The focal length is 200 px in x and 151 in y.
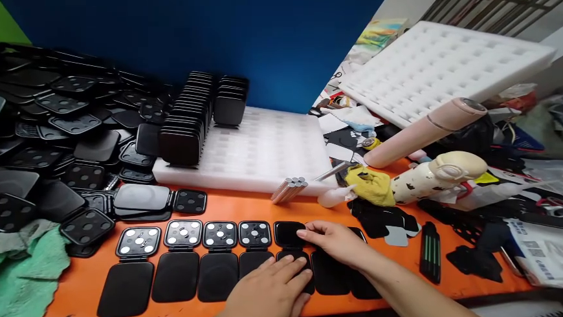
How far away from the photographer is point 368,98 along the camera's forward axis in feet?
2.316

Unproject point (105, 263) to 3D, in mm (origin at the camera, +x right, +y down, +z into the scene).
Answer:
(-256, 204, 244)

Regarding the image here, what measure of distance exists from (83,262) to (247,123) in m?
0.442

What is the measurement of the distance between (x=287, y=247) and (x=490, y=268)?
0.438m

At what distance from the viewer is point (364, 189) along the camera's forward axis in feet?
1.482

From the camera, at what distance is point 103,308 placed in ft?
0.692

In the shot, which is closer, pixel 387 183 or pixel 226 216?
pixel 226 216

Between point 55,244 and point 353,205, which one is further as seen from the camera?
point 353,205

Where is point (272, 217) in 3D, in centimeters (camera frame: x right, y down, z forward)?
(-1.8, 15.0, 38.2)

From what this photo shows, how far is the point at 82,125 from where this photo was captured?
0.999 ft

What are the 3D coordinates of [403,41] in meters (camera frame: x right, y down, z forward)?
(0.341, -0.441, 0.702)

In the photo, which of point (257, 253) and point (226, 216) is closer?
point (257, 253)

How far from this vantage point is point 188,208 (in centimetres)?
33.9

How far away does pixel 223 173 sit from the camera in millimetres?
359

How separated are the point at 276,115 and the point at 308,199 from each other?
28.4 centimetres

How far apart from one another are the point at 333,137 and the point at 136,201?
0.529 metres

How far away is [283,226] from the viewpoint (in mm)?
374

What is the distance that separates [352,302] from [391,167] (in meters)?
0.439

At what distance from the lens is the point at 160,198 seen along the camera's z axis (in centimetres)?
32.0

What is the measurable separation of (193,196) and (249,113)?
0.296 meters

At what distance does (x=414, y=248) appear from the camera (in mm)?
431
